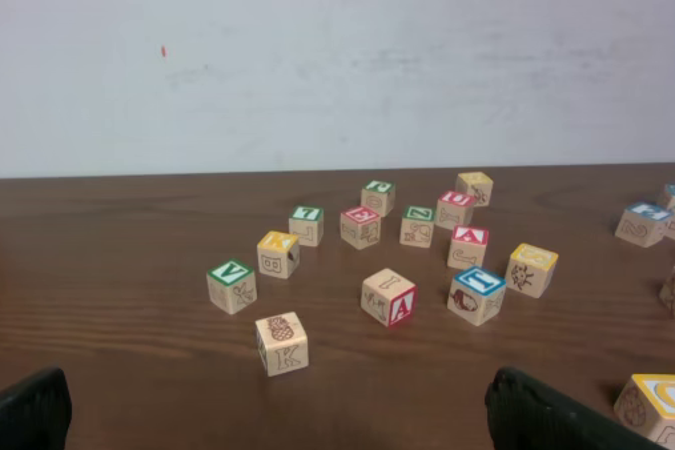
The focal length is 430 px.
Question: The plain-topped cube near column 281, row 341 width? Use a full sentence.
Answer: From the image, the width of the plain-topped cube near column 281, row 341 is estimated at 0.033 m.

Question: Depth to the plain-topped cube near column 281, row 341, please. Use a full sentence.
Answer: The plain-topped cube near column 281, row 341 sits 0.294 m from the camera.

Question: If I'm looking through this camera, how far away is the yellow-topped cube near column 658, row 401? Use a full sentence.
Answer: The distance between the lens and the yellow-topped cube near column 658, row 401 is 0.238 m.

